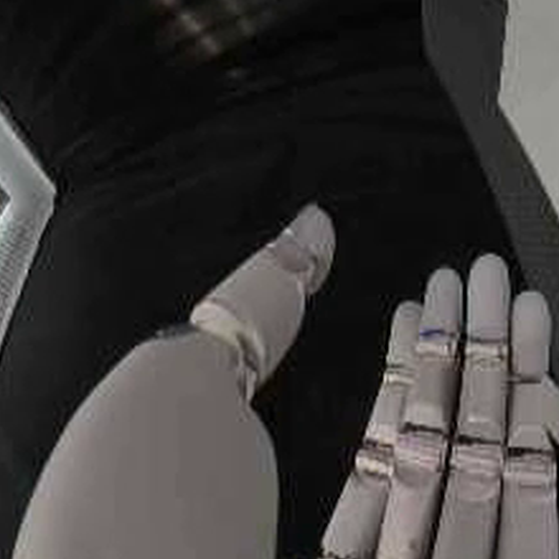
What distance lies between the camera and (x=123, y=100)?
1.369 m

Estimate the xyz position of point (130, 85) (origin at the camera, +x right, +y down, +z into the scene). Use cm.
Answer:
(-60.6, -66.1, 131.9)

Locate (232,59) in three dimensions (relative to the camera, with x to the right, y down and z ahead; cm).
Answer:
(-18.1, -67.5, 125.2)

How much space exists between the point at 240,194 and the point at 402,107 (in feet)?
1.757

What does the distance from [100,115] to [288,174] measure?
0.979 metres

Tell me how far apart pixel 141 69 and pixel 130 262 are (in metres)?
0.658

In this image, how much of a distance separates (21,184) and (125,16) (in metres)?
0.810

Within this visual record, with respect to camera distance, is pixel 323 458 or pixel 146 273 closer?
pixel 323 458

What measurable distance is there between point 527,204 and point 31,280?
171.7 centimetres

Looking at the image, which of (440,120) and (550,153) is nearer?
(550,153)

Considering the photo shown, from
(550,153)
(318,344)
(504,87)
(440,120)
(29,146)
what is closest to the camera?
(550,153)

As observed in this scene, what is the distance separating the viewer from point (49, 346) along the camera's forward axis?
3.528ft

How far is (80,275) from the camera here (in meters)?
1.184

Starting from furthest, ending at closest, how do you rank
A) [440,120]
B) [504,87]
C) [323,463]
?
[440,120]
[323,463]
[504,87]

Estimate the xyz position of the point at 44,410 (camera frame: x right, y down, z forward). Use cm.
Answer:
(-77.2, 30.0, 94.5)

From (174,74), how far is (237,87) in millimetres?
260

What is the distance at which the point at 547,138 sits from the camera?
0.228 metres

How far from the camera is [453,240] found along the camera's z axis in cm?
73.8

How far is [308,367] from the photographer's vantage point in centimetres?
71.1

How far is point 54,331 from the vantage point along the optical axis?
1102mm

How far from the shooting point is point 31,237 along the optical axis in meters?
1.448

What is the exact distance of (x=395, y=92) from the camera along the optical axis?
3.416 ft
